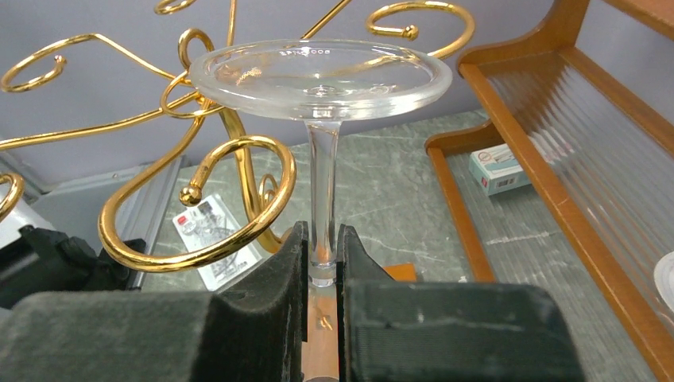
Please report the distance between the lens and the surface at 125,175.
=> Depth: 26.3 inches.
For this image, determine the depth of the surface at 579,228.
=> That's 10.4 inches.
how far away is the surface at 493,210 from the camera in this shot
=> Roughly 18.6 inches.
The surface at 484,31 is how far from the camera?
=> The camera is 21.3 inches from the surface at 484,31.
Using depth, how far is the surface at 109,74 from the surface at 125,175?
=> Best guess: 8.1 inches.
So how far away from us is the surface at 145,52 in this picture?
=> 20.5 inches from the camera.
